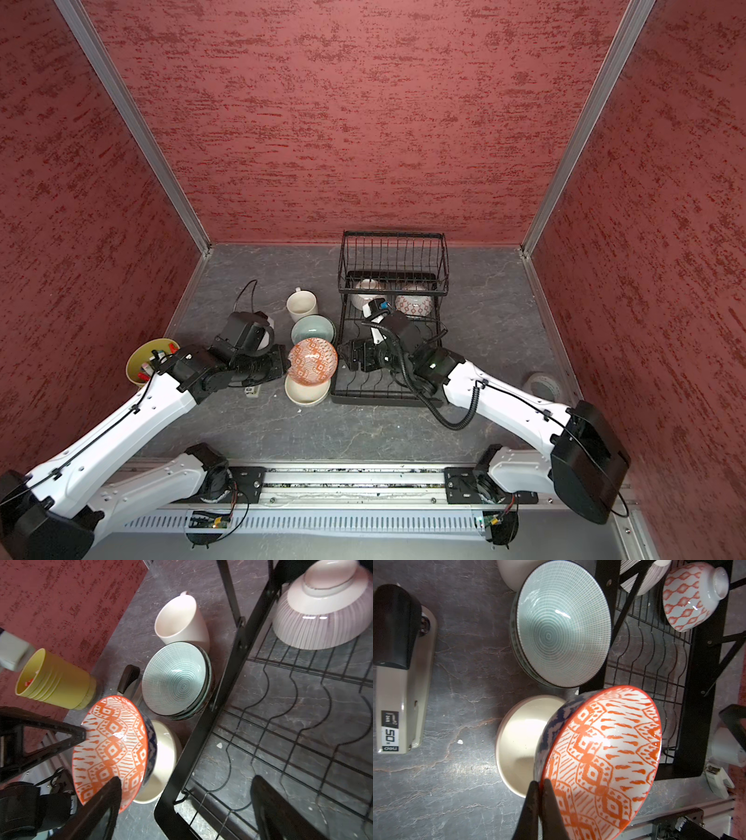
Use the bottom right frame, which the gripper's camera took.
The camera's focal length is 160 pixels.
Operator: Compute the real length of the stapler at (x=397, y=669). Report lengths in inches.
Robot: Around 5.6 inches, longest side.
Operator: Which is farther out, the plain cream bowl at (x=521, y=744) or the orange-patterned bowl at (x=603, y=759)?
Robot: That would be the plain cream bowl.
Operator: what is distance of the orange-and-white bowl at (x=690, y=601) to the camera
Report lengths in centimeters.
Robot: 27.4 centimeters from the camera.
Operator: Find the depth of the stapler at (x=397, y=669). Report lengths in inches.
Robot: About 5.5 inches from the camera.
